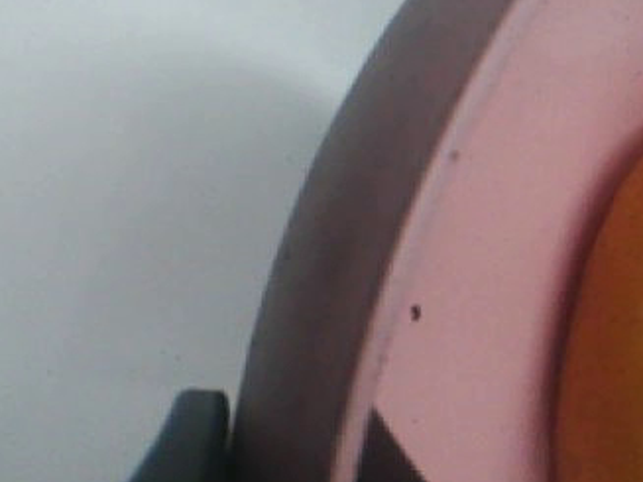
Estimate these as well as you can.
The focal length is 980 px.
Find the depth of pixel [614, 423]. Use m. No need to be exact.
0.16 m
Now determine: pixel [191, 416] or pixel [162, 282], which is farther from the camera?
pixel [162, 282]
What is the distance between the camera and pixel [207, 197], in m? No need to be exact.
0.29 m
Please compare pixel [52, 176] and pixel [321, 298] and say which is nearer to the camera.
pixel [321, 298]
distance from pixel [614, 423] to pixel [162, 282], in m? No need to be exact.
0.16 m
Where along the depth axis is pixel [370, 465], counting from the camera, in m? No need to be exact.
0.10 m
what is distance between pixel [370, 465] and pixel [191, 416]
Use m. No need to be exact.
0.02 m
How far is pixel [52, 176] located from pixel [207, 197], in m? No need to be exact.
0.05 m
